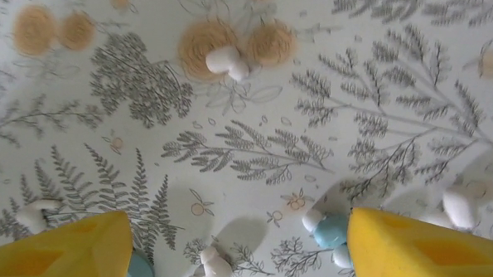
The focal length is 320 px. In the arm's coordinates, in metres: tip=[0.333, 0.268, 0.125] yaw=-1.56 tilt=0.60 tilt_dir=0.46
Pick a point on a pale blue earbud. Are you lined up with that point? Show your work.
Pale blue earbud: pixel (331, 232)
Spot straight below the gripper: (289, 177)
Gap right in the picture ≈ 0.024 m
Gap up in the picture ≈ -0.027 m
Picture right, in the arm's axes = (cos(yaw), sin(yaw)) = (cos(-1.56), sin(-1.56)) = (0.011, -1.000)
Picture up, in the arm's axes = (-sin(yaw), cos(yaw)) = (1.000, 0.011)
Move = gap right × picture right + gap up × picture up = 0.024 × (0.011, -1.000) + (-0.027) × (1.000, 0.011) = (-0.027, -0.024) m
New position = tip + move = (0.333, 0.268) + (-0.027, -0.024) = (0.306, 0.244) m
Length of the move = √((-0.027)² + (-0.024)²) = 0.036 m
Lined up (within 0.02 m)? 0.036 ≥ 0.02, so no
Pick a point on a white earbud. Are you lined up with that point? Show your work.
White earbud: pixel (227, 61)
Spot straight below the gripper: (289, 177)
Gap right in the picture ≈ -0.033 m
Gap up in the picture ≈ 0.070 m
Picture right, in the arm's axes = (cos(yaw), sin(yaw)) = (cos(-1.56), sin(-1.56)) = (0.011, -1.000)
Picture up, in the arm's axes = (-sin(yaw), cos(yaw)) = (1.000, 0.011)
Move = gap right × picture right + gap up × picture up = -0.033 × (0.011, -1.000) + 0.070 × (1.000, 0.011) = (0.070, 0.034) m
New position = tip + move = (0.333, 0.268) + (0.070, 0.034) = (0.403, 0.302) m
Length of the move = √(0.070² + 0.034²) = 0.078 m
Lined up (within 0.02 m)? 0.078 ≥ 0.02, so no
